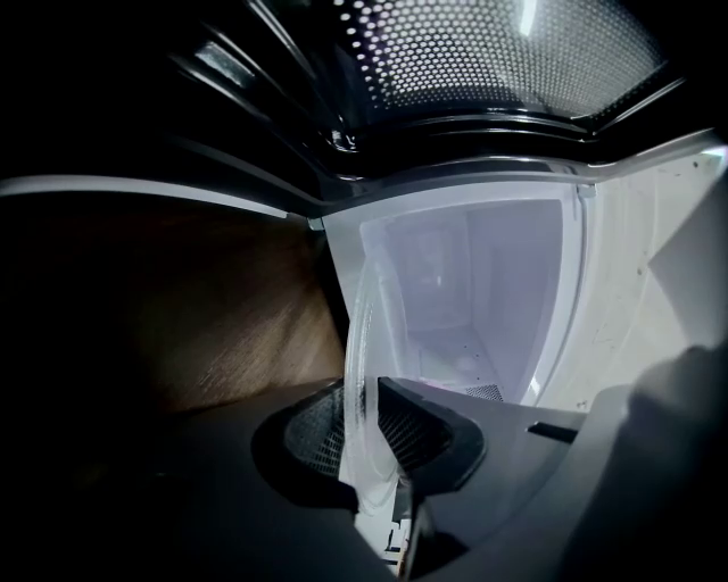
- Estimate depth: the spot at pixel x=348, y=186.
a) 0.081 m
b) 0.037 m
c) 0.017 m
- a)
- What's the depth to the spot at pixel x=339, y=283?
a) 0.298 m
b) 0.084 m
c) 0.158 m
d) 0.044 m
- c)
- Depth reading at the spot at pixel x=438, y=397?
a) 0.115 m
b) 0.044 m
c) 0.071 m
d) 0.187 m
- c)
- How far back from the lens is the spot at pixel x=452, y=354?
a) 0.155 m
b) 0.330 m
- b)
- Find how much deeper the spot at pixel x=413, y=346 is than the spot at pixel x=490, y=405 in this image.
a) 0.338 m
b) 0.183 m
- a)
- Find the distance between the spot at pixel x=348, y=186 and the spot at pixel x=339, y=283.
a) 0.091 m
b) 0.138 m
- a)
